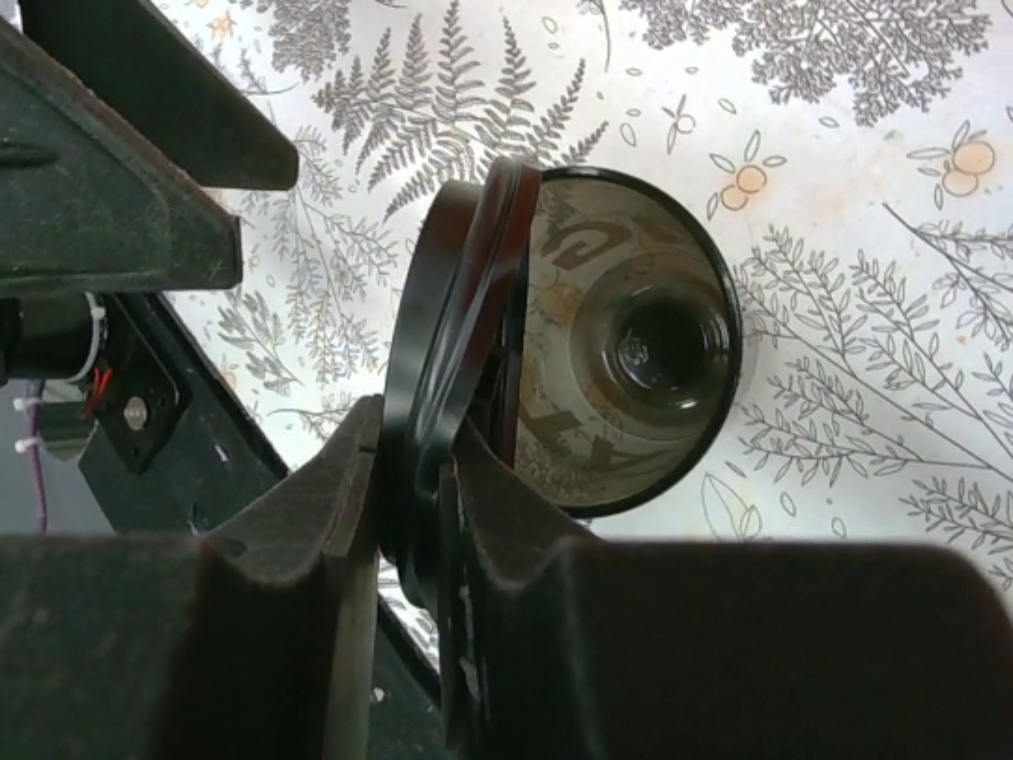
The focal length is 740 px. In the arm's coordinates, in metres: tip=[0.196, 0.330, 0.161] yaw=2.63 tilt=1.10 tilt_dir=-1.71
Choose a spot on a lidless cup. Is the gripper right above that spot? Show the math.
Lidless cup: pixel (632, 340)
Spot straight below the gripper: (636, 407)
Gap right in the picture ≈ -0.002 m
Gap up in the picture ≈ 0.024 m
Picture right, in the arm's axes = (cos(yaw), sin(yaw)) = (cos(2.63), sin(2.63)) = (-0.872, 0.490)
Picture up, in the arm's axes = (-sin(yaw), cos(yaw)) = (-0.490, -0.872)
Move = gap right × picture right + gap up × picture up = -0.002 × (-0.872, 0.490) + 0.024 × (-0.490, -0.872) = (-0.010, -0.022) m
Target = tip + move = (0.196, 0.330) + (-0.010, -0.022) = (0.186, 0.308) m
Length of the move = √((-0.010)² + (-0.022)²) = 0.024 m
Lined up (within 0.02 m)? 0.024 ≥ 0.02, so no
